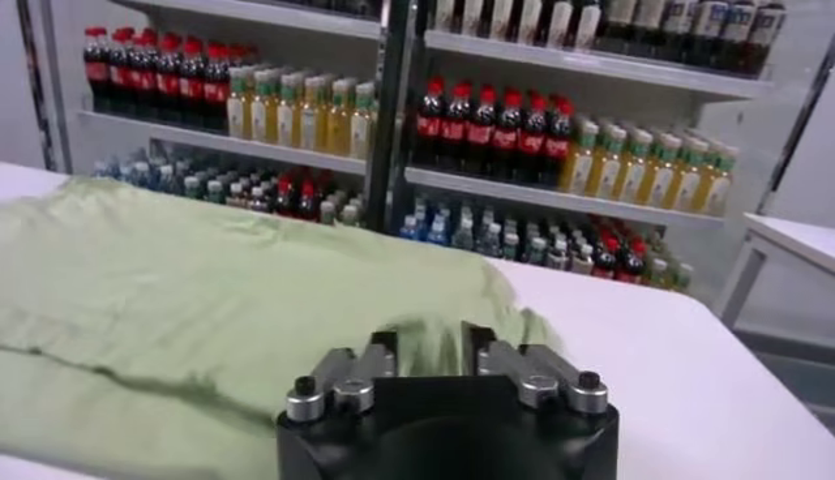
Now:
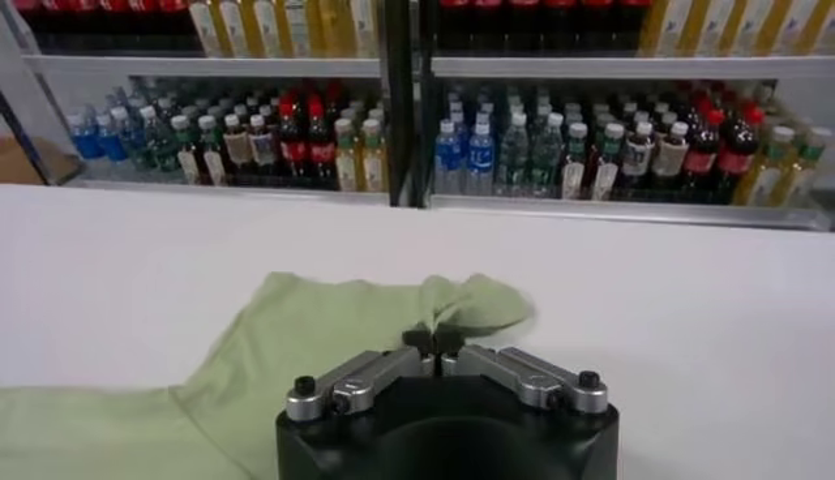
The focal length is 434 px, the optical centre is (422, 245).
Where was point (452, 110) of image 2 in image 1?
[416, 209]
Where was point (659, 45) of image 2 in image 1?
[571, 186]
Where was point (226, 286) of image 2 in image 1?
[263, 250]
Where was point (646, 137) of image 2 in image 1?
[561, 251]
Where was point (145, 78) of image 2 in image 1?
[165, 145]
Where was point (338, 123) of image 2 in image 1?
[323, 204]
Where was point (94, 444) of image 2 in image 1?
[199, 293]
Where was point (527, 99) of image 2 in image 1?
[477, 212]
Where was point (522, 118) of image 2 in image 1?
[469, 223]
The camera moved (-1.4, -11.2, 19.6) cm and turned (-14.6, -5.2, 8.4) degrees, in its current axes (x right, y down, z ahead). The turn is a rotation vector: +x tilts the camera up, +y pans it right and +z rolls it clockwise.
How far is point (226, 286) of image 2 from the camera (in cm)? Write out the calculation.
Same point in image 1: (263, 250)
Lens distortion: small
Without the rotation = (263, 250) rotated by (14.6, 5.2, -8.4) degrees = (298, 160)
Parallax in y = 160 - 286 = -126 px
Pixels from centre = 160 - 245 = -85 px
Depth = (focal length * move down - pixels from centre * move ahead) / parallax = (434 * (-11.2) - (-85) * 19.6) / (-126) = (-4860.8 - (-1666)) / (-126) = -3194.8 / (-126) = 25.4 cm
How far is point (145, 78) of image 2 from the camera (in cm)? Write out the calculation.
Same point in image 1: (165, 145)
Lens distortion: small
Without the rotation = (165, 145) rotated by (14.6, 5.2, -8.4) degrees = (177, 67)
Parallax in x = 177 - 145 = 32 px
Pixels from centre = 177 - 422 = -245 px
Depth = (focal length * move right - pixels from centre * move ahead) / parallax = (434 * (-1.4) - (-245) * 19.6) / 32 = (-607.6 - (-4802)) / 32 = 4194.4 / 32 = 131.1 cm
